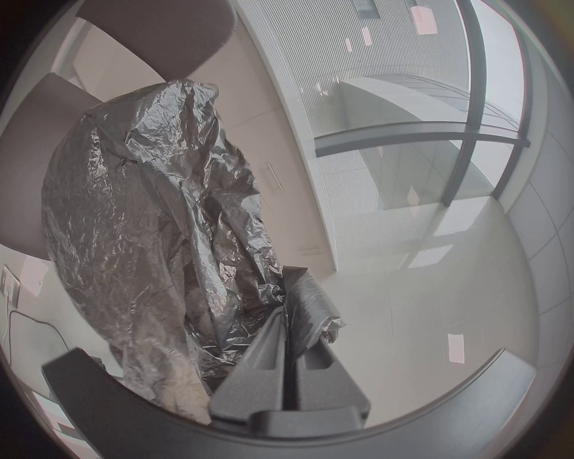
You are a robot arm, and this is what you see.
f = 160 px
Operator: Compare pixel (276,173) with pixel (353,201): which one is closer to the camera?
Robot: pixel (276,173)
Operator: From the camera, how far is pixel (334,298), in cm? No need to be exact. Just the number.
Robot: 116
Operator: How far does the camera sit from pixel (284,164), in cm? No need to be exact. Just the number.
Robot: 53
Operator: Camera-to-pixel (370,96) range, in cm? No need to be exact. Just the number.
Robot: 60
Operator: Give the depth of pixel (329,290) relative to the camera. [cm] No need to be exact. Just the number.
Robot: 120
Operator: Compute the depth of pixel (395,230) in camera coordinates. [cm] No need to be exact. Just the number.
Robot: 125
